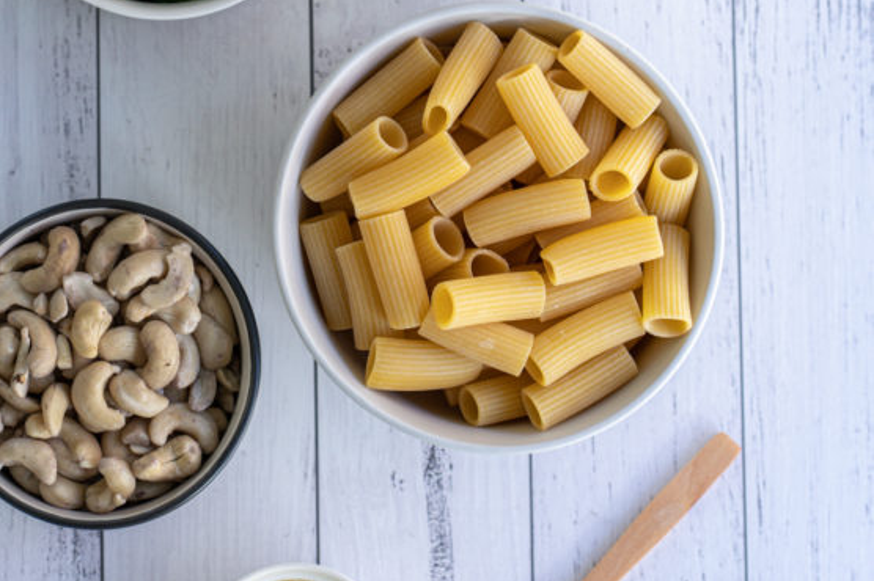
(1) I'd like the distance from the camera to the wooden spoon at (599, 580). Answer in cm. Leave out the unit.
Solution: 87.1
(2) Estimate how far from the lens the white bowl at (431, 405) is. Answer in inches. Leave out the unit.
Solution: 32.3
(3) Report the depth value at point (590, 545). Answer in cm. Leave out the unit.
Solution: 87.8
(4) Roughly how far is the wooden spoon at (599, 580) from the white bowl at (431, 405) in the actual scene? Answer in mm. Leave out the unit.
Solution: 119
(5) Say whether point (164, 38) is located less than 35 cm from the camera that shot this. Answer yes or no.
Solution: no
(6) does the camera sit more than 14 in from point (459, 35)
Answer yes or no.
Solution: yes
